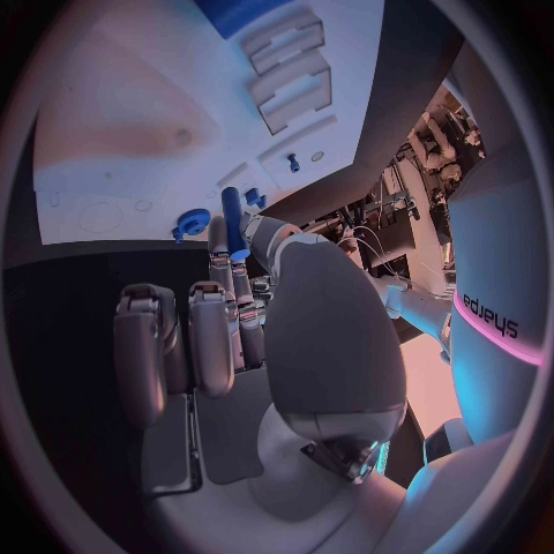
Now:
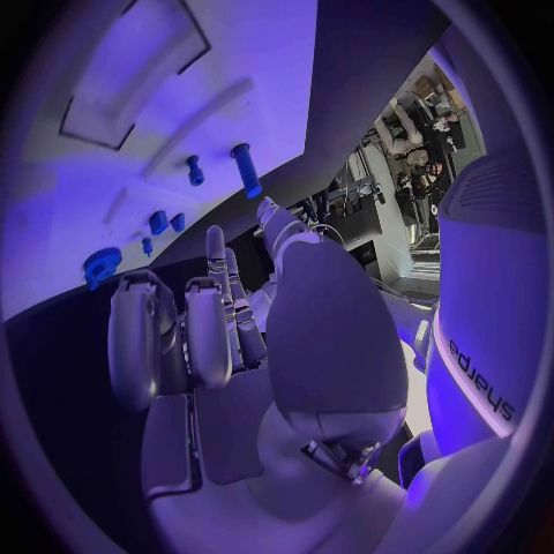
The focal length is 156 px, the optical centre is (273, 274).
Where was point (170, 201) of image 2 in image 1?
[263, 183]
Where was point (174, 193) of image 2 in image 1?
[269, 177]
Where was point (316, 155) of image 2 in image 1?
[359, 166]
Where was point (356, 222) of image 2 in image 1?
[390, 235]
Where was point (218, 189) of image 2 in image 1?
[292, 183]
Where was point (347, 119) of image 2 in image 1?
[383, 140]
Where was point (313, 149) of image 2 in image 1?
[358, 161]
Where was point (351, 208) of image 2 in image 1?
[386, 221]
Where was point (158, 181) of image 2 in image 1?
[266, 166]
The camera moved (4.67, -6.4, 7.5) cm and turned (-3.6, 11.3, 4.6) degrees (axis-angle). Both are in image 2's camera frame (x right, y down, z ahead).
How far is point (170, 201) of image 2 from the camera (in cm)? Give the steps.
Same point in image 1: (263, 183)
Lens distortion: too large to triangulate
Depth by eye ≈ 14.9 cm
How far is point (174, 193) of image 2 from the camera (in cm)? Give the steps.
Same point in image 1: (269, 177)
Lens distortion: too large to triangulate
Depth by eye ≈ 14.2 cm
